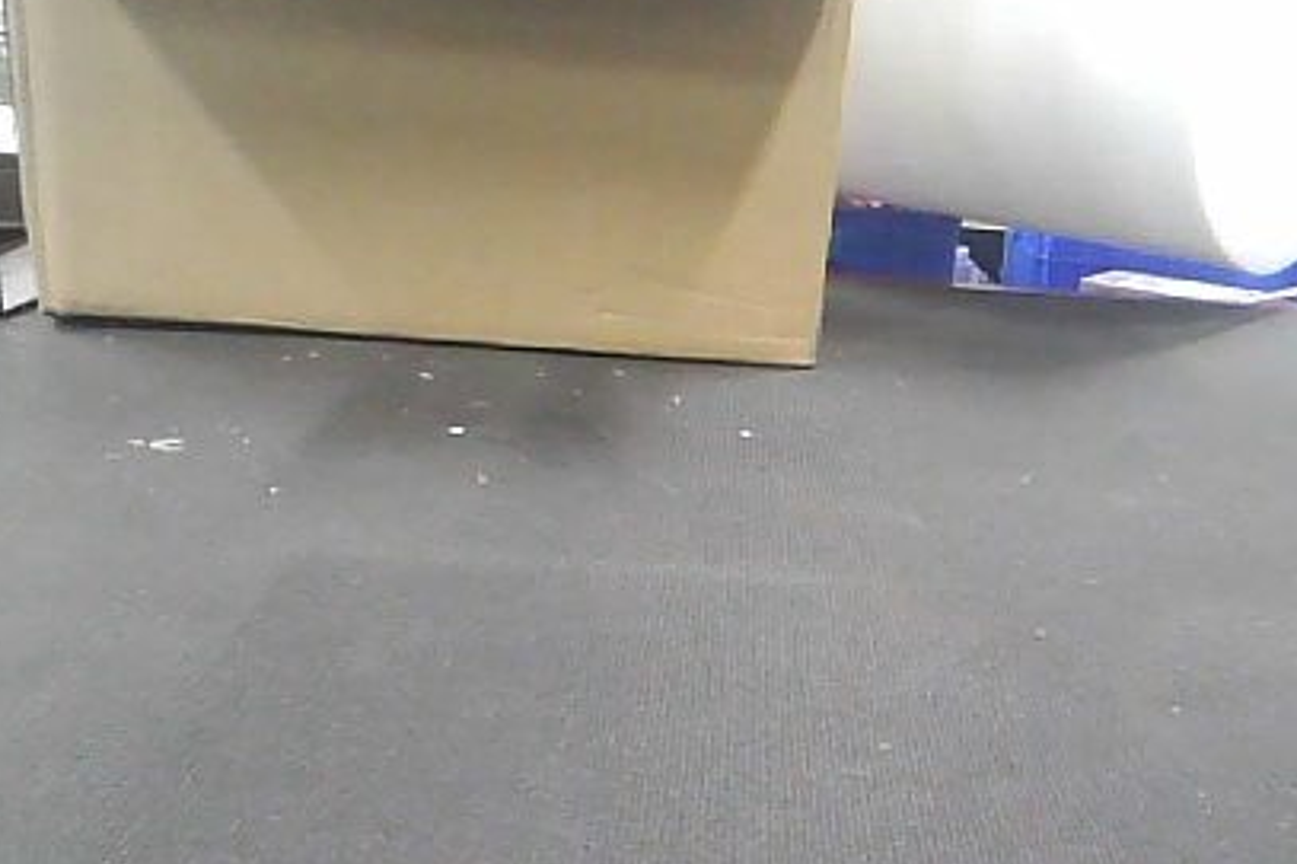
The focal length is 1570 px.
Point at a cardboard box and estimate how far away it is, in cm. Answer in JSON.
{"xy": [575, 151], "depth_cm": 89.0}
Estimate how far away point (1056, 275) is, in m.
1.315
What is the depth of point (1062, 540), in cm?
67.8
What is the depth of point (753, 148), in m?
0.904
